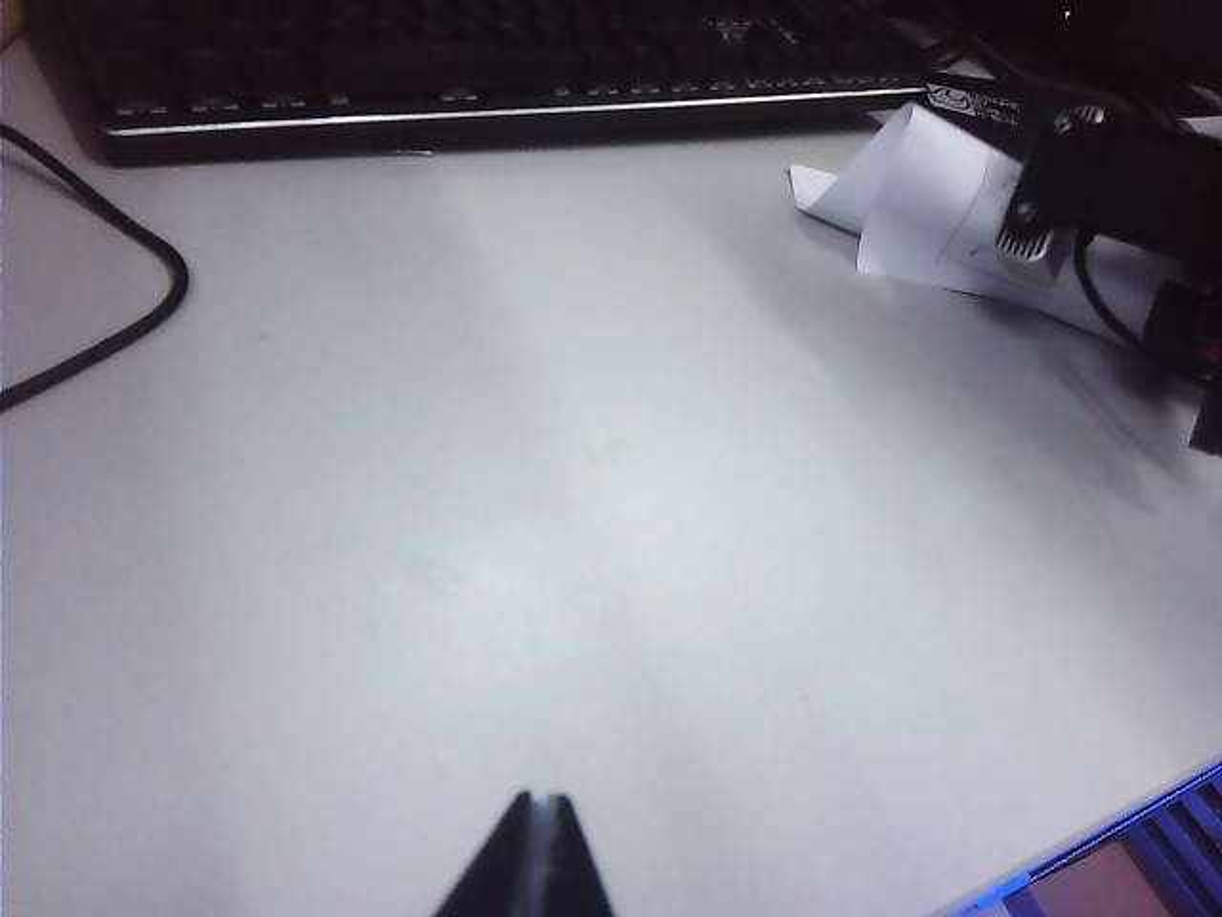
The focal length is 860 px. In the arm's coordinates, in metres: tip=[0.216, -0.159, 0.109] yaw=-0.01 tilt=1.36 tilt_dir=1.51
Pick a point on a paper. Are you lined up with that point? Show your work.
Paper: at (923, 195)
Spot straight below the gripper: below the image
Gap right in the image ≈ 0.146 m
Gap up in the image ≈ 0.313 m
Image right, in the arm's axes = (cos(yaw), sin(yaw)) = (cos(-0.01), sin(-0.01)) = (1.000, -0.010)
Image up, in the arm's axes = (-sin(yaw), cos(yaw)) = (0.010, 1.000)
Move = gap right × image right + gap up × image up = 0.146 × (1.000, -0.010) + 0.313 × (0.010, 1.000) = (0.149, 0.312) m
Goal = tip + move = (0.216, -0.159) + (0.149, 0.312) = (0.365, 0.153) m
Distance to move = √(0.149² + 0.312²) = 0.346 m
Lined up (within 0.02 m)? 0.346 ≥ 0.02, so no
